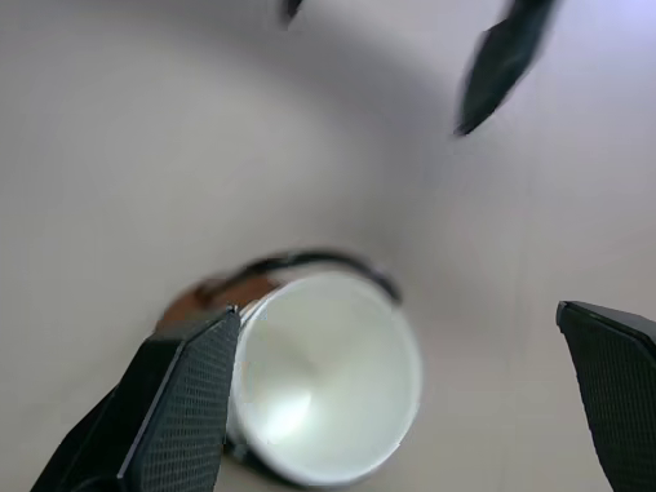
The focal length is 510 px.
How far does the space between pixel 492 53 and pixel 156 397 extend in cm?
19.0

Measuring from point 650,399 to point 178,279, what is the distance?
25.8 cm

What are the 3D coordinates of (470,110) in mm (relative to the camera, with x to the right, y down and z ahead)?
(57, -54, 201)

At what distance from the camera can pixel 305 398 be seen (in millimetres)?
264

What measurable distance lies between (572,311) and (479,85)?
0.425 ft

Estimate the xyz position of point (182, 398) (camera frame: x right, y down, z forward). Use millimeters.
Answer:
(-20, 22, 72)

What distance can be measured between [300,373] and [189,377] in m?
0.195

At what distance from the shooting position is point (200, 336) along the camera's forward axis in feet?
0.265

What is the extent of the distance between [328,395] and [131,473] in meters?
0.207

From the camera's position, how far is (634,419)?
0.075 m

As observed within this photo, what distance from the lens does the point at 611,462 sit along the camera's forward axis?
0.081m

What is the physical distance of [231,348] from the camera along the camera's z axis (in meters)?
0.099

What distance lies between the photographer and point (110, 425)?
6.4cm

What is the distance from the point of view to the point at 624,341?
7.8 cm

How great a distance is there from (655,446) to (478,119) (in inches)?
6.09

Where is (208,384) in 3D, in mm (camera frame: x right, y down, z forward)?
(-20, 23, 83)

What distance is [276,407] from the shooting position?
25.7 cm

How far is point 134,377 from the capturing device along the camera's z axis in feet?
0.232
